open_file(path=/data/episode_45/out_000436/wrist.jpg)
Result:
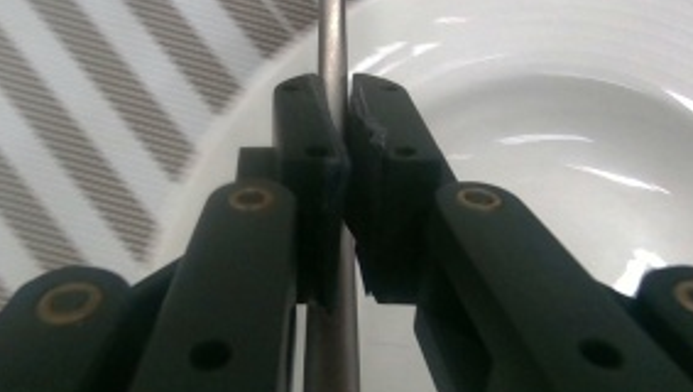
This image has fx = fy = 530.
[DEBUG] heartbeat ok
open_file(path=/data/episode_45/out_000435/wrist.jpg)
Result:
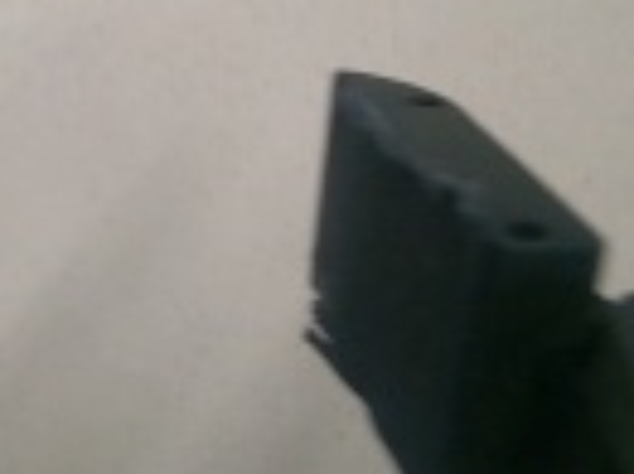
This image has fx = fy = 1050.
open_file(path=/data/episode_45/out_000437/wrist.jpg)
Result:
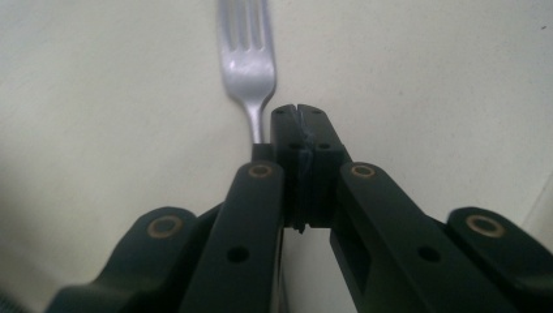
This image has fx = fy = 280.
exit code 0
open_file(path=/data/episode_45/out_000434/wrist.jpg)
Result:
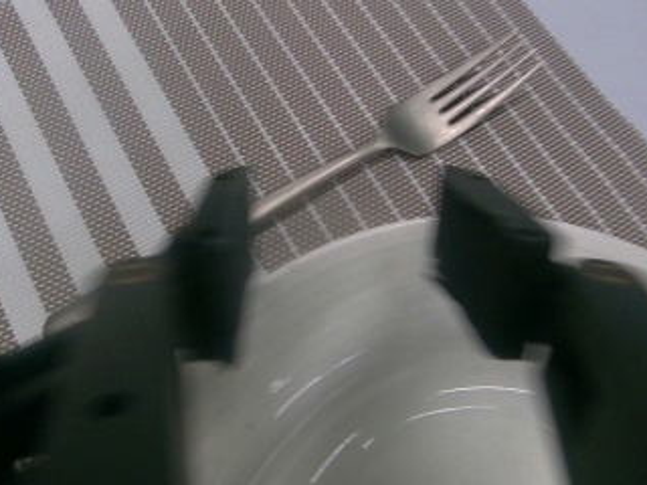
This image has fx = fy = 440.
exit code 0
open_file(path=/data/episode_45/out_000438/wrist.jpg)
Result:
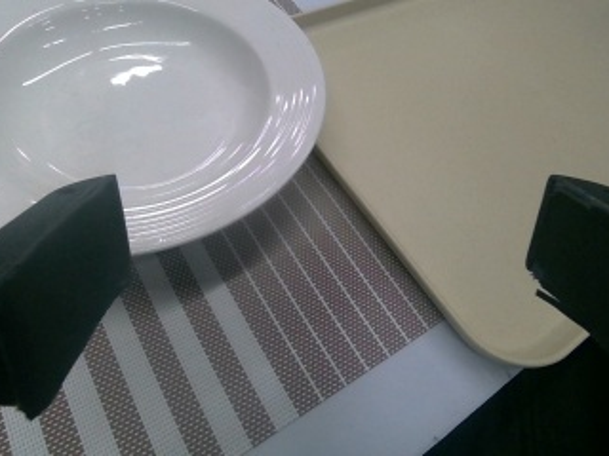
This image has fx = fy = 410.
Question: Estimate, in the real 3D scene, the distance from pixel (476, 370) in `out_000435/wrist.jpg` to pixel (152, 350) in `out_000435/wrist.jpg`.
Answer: about 7.2 cm

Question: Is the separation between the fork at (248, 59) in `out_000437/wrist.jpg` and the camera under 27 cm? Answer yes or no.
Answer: yes

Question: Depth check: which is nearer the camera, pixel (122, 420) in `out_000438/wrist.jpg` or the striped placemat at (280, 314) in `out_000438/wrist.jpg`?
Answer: pixel (122, 420) in `out_000438/wrist.jpg`

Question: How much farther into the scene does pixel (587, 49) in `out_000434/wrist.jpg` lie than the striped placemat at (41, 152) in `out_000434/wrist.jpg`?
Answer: about 3.2 cm

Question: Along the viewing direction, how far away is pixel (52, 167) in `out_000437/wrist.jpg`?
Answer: about 11.3 cm

